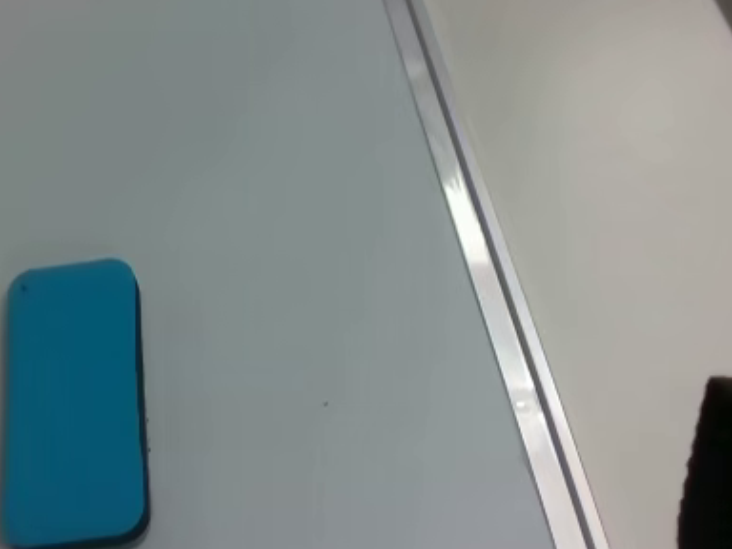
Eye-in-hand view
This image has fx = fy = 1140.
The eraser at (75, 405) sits 30 centimeters from the gripper's fingertips.
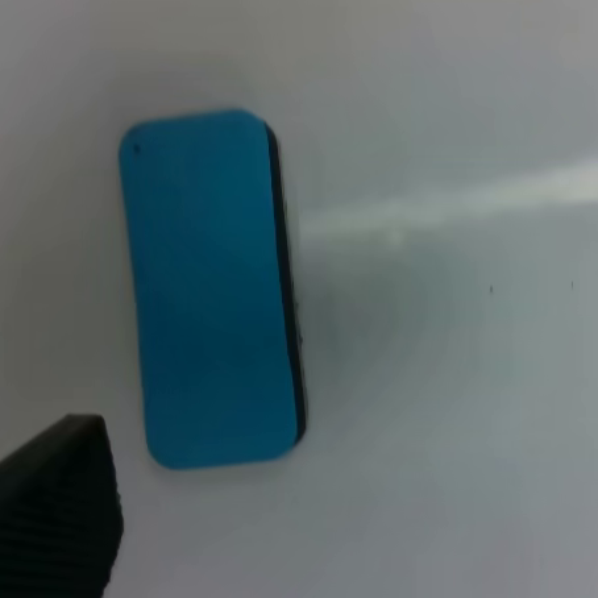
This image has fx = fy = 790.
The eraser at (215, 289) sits 16 centimeters from the gripper's fingertips.
